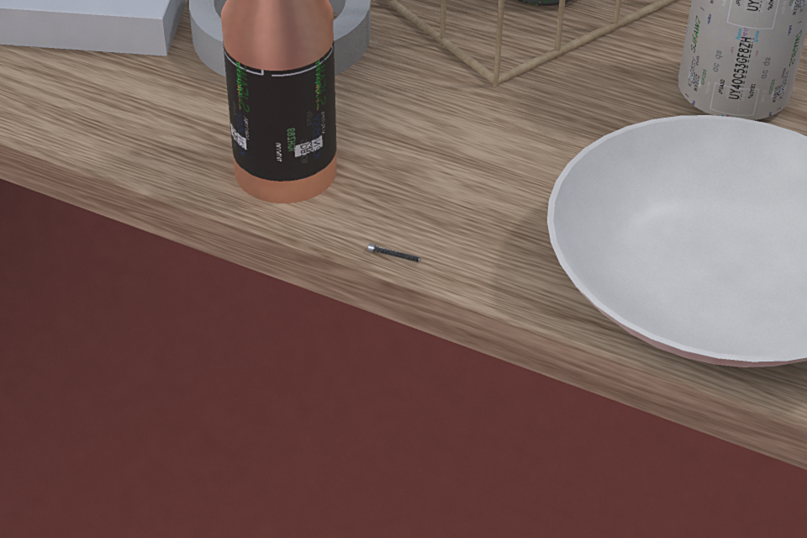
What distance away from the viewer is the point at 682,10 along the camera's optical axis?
0.887 meters

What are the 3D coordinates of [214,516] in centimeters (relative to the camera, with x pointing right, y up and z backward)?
(-18.6, -24.4, -145.1)

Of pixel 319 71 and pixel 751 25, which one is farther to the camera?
pixel 751 25

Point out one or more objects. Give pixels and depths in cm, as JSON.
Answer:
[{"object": "bolt", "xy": [391, 252], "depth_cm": 72.6}]

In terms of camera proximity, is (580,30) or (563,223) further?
(580,30)

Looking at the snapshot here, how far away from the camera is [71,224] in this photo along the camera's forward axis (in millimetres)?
1754

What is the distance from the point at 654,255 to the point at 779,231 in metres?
0.067

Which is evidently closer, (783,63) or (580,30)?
(783,63)

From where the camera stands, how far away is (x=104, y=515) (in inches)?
57.08

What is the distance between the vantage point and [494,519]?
1453 mm

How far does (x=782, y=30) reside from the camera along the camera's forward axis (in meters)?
0.762

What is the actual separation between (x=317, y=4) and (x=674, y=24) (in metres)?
0.272

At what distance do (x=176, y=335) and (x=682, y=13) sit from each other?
34.68 inches

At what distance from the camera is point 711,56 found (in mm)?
782

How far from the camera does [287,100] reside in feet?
2.332

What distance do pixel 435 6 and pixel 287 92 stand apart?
0.207 metres

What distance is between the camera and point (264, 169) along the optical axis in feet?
2.434

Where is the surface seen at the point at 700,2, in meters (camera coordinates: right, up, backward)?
(0.156, 0.140, -0.773)
